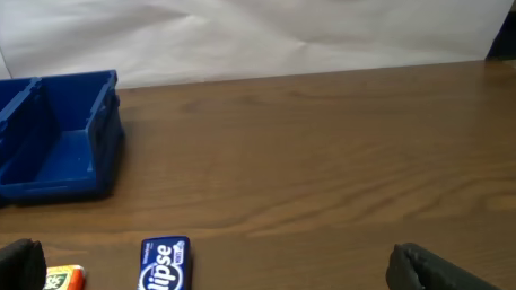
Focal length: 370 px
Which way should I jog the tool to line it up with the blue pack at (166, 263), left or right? Left
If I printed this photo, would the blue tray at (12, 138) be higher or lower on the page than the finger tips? Higher
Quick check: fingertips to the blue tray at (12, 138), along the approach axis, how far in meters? 0.252m
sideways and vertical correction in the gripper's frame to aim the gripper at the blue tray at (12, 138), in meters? 0.218m left, 0.113m down
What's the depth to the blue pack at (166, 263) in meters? 0.266m
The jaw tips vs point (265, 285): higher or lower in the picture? Higher
